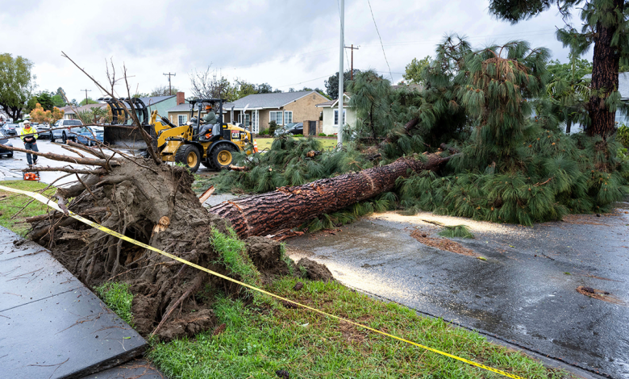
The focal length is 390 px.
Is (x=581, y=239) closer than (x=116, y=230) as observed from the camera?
No

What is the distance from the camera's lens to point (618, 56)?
8336 millimetres

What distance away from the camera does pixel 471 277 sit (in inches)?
157

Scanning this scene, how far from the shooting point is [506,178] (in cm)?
638

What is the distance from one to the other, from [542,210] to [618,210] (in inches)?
105

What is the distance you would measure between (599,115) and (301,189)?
281 inches

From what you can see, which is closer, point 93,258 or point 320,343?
point 320,343

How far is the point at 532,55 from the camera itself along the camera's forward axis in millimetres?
6902

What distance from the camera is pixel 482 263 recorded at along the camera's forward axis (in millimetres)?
4434

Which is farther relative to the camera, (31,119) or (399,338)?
(31,119)

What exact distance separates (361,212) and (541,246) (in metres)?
2.77

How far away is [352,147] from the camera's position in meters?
8.50

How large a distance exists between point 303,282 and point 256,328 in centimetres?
85

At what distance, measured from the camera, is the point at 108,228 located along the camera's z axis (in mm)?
3275

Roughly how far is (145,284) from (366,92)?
260 inches

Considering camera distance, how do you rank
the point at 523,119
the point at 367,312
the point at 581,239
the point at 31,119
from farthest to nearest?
the point at 31,119 > the point at 523,119 > the point at 581,239 > the point at 367,312

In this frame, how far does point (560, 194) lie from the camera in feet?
22.7

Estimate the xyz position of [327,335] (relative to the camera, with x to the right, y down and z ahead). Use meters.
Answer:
(0.09, 1.02, 2.72)

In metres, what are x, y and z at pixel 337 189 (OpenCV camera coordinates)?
(0.37, -0.01, 6.33)

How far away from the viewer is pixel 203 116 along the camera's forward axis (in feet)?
44.2

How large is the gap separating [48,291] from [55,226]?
0.96 metres

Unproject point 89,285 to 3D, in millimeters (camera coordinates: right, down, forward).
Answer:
(-1896, 807, 3277)

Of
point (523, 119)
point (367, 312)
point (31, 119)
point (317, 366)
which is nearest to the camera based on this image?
point (317, 366)
